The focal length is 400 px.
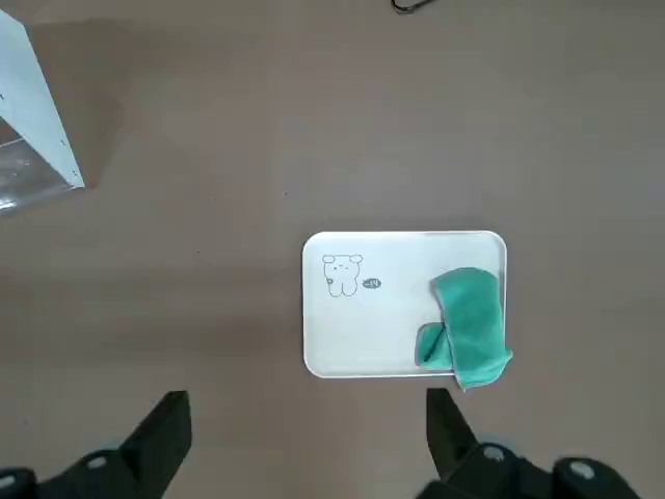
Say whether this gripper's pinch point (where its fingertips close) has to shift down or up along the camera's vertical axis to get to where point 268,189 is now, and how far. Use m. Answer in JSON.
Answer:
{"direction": "up", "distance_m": 0.145}

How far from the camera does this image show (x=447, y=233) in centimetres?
60.7

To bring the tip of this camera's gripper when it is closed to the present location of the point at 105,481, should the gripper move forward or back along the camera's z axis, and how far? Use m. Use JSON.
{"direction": "back", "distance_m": 0.068}

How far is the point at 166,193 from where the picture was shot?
58.7cm

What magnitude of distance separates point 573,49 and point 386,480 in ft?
2.36

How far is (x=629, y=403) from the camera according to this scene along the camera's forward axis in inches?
25.02

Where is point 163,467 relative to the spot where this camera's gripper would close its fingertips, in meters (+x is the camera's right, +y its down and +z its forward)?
(-0.041, 0.009, -0.039)

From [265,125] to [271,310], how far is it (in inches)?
10.76

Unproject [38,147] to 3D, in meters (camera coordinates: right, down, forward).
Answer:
(-0.368, -0.130, 0.498)

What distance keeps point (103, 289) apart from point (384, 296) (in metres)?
0.42

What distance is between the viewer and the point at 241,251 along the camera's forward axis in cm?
59.7

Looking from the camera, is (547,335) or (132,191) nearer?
(132,191)

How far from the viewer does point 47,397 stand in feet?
1.96

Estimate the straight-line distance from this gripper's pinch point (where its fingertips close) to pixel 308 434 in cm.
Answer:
51.5

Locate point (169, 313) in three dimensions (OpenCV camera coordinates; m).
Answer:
(-0.244, 0.093, 0.597)

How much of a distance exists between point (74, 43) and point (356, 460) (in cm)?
74.4

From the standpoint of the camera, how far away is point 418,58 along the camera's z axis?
0.59m

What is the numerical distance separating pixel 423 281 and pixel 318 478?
34.8 centimetres

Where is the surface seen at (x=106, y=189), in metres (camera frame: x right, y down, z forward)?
(-0.331, -0.090, 0.583)

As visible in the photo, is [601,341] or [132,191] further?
[601,341]

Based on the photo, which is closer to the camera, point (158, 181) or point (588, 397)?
point (158, 181)

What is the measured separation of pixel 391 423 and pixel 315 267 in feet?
0.89

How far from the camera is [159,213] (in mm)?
588

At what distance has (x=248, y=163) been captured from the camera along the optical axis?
23.22 inches

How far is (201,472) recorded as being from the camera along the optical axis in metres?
0.61
